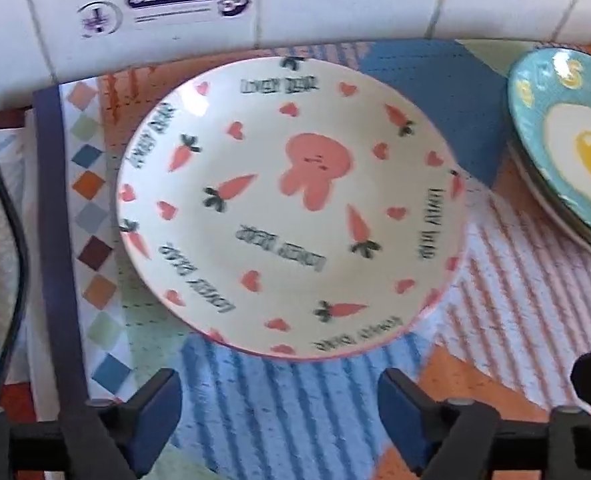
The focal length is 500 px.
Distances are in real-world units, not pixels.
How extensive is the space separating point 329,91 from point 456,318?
0.167 metres

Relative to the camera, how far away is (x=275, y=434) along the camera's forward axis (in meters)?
0.248

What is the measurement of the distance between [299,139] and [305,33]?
0.255 feet

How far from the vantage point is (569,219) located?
0.945 feet

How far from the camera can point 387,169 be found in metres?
0.314

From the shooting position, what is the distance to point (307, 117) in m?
0.323

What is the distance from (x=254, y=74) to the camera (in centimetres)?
31.4

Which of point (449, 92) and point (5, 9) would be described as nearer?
point (5, 9)

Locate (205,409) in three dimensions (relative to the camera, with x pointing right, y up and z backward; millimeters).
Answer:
(-47, -88, -248)

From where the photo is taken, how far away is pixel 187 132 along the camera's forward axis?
30.4cm

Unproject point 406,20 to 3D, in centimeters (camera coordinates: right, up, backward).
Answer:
(8.2, 16.2, -33.8)

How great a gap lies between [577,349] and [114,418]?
0.965ft

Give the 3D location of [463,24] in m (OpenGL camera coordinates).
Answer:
(0.132, 0.171, -0.354)

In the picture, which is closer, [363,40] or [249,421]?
[249,421]

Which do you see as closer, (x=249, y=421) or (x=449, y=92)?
(x=249, y=421)

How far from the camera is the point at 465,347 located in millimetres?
279

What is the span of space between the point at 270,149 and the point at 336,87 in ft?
0.204

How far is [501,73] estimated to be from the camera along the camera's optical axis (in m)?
0.382

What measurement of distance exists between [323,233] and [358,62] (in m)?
0.142

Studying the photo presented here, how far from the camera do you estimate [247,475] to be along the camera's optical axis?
23.5 cm
